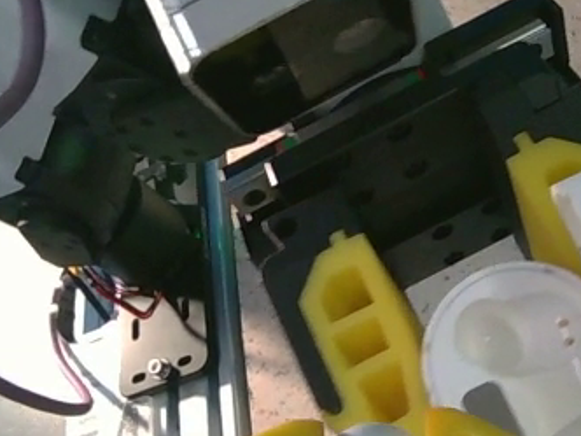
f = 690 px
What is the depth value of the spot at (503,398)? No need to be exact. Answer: 13 cm
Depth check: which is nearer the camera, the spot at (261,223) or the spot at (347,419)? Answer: the spot at (347,419)
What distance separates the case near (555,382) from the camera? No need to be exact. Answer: 12 cm
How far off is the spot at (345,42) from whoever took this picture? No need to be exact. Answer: 12 cm
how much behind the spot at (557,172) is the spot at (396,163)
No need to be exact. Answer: 3 cm
